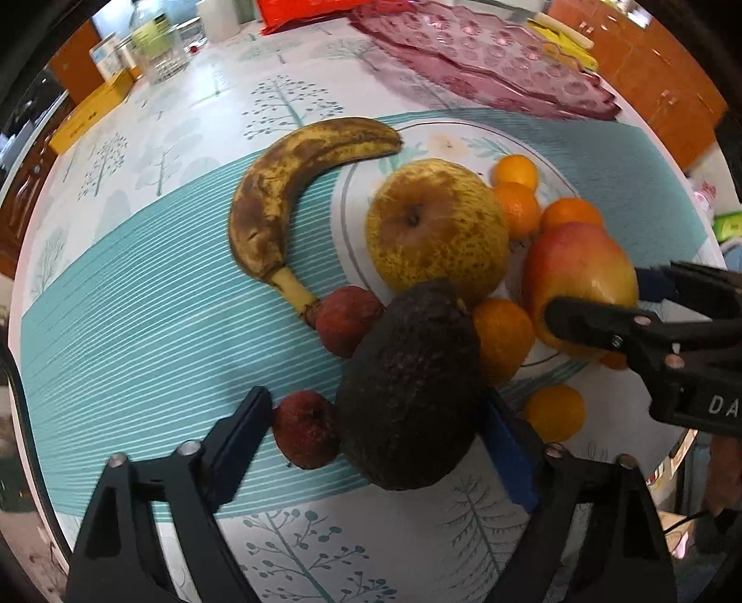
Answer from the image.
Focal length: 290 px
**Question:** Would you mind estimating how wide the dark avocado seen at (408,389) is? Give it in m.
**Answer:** Looks like 0.051 m.

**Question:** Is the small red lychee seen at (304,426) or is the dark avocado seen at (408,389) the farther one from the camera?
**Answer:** The farther one is the small red lychee.

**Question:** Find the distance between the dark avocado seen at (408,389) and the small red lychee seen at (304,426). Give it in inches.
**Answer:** That's roughly 1.9 in.

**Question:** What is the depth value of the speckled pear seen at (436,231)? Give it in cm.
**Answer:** It's roughly 10.3 cm from the lens.

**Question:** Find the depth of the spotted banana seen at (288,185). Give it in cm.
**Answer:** I'd estimate 14.3 cm.

